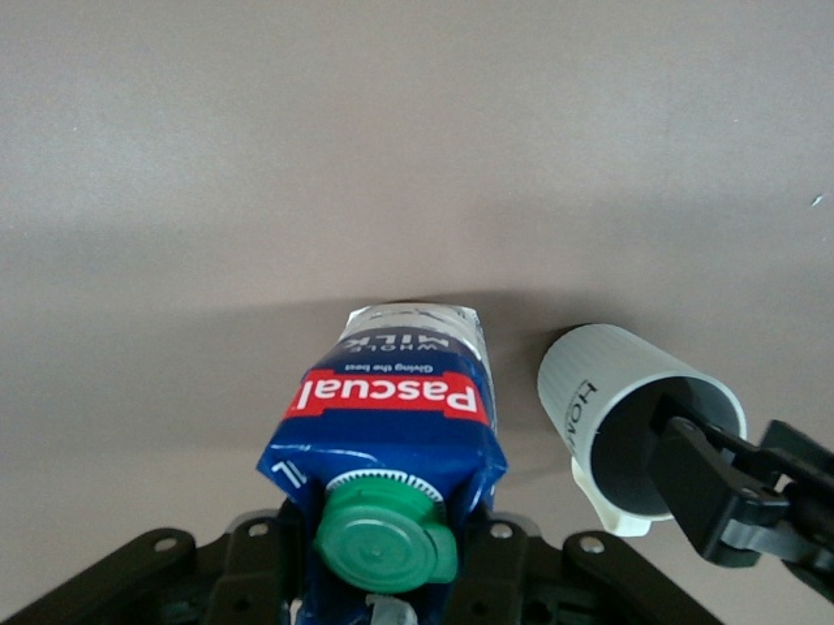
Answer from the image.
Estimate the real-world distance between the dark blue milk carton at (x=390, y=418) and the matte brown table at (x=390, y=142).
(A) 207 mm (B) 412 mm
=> A
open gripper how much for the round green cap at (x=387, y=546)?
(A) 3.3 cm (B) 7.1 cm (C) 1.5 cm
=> A
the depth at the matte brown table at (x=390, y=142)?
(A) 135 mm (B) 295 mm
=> B
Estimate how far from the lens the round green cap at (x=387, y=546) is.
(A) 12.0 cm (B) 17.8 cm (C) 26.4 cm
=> A
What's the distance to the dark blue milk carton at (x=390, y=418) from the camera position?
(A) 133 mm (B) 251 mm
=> A
